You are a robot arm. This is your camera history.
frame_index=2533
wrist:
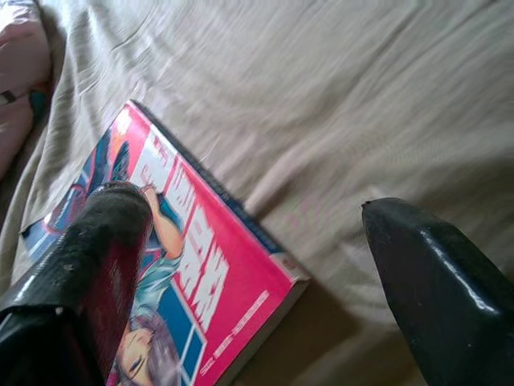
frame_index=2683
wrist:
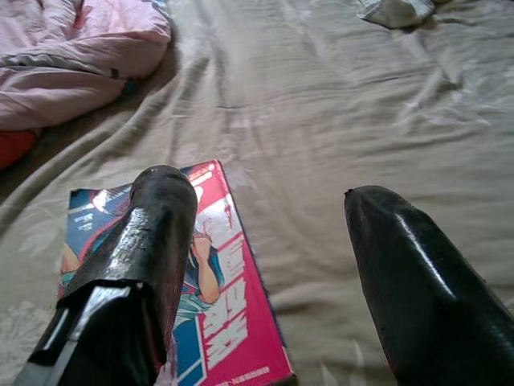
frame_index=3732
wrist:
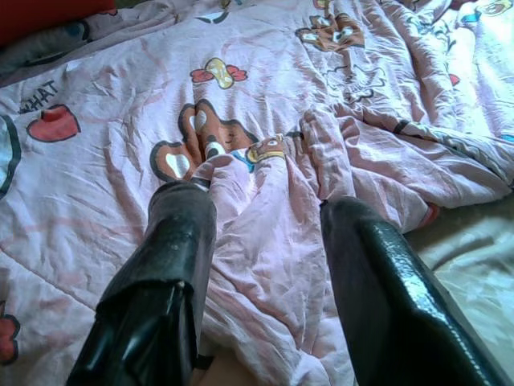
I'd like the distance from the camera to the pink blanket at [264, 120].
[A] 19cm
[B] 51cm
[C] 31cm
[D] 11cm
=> B
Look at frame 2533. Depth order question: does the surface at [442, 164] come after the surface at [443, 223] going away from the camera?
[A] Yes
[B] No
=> A
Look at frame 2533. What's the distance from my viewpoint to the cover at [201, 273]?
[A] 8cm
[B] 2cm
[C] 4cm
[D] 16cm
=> D
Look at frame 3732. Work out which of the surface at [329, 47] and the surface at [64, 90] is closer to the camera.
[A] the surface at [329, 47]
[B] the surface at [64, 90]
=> B
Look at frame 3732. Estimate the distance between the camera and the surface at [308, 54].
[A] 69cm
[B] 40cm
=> A
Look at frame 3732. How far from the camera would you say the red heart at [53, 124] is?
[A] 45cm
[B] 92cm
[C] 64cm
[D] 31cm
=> A
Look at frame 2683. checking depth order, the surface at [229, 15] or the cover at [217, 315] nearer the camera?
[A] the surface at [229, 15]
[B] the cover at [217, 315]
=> B
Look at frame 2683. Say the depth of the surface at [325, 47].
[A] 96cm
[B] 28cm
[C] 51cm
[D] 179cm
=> C
